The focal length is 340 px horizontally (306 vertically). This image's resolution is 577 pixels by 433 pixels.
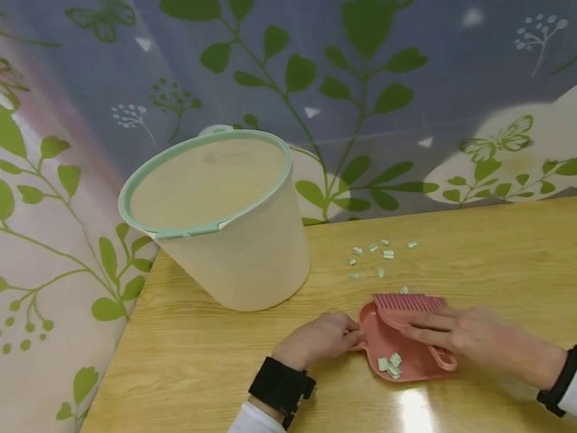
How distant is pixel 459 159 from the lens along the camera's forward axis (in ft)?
1.928

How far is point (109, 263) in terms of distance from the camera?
0.668 meters

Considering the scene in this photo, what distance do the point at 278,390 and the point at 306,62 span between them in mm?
485

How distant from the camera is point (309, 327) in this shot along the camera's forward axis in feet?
1.545

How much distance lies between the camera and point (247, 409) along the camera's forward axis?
0.421 m

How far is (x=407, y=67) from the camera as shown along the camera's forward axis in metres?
0.465

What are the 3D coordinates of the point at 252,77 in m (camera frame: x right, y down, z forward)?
(-0.053, -0.233, 0.514)

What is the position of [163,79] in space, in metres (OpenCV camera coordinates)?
(-0.195, -0.238, 0.541)

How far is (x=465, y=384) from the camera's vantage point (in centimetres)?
46.3

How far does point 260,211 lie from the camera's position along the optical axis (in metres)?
0.442

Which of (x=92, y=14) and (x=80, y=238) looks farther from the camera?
(x=80, y=238)

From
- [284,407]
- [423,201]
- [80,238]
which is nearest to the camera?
[284,407]

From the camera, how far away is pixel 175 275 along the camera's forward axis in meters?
0.763

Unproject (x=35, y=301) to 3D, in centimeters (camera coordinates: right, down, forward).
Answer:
(-35.1, 13.2, 50.2)

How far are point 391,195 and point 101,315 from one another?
0.586 m

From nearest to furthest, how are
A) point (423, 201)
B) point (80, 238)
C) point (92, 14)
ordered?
point (92, 14), point (80, 238), point (423, 201)

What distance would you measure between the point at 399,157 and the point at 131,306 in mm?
608

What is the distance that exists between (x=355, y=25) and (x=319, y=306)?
48.7 centimetres

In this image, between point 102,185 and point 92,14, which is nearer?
point 92,14

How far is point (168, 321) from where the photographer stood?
668mm

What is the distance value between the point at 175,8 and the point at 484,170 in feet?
1.882

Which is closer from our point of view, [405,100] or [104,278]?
[405,100]

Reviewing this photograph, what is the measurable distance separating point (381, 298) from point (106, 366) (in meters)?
0.491
